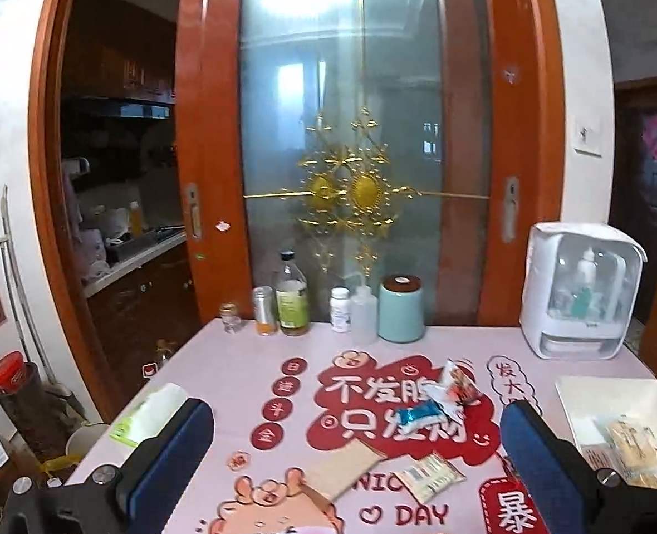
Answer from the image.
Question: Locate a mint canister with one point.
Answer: (401, 309)

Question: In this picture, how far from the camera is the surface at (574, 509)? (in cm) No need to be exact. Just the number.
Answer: 5

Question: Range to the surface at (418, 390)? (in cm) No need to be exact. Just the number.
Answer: 59

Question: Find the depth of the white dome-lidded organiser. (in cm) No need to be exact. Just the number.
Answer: 59

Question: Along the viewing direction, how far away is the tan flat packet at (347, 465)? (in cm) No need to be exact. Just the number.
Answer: 43

